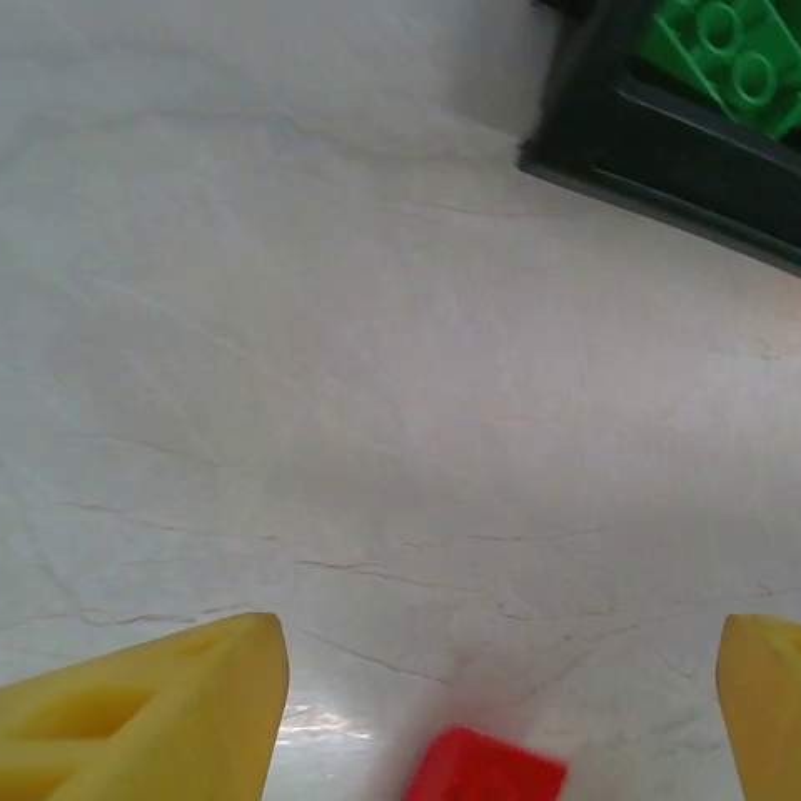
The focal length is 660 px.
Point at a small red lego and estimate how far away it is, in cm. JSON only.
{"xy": [483, 771], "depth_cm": 17.7}
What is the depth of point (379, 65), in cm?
16.4
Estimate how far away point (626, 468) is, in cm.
19.8
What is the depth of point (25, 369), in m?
0.142
